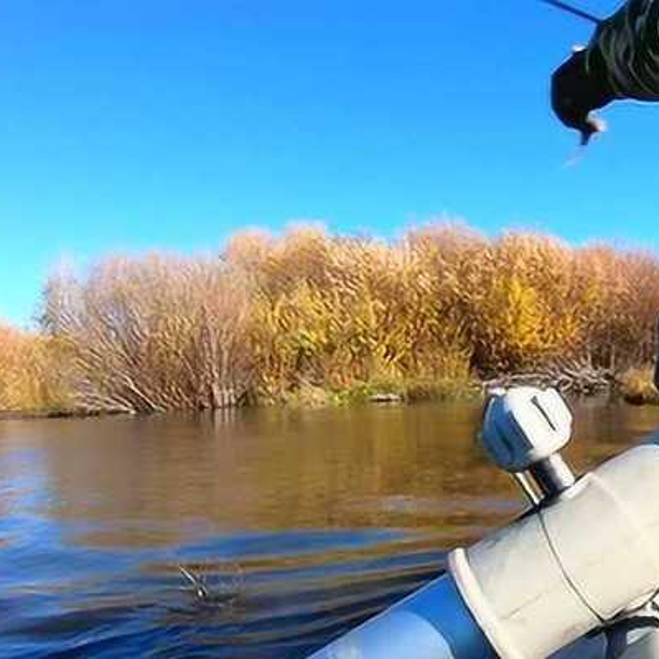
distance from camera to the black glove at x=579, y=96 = 201.4 cm.
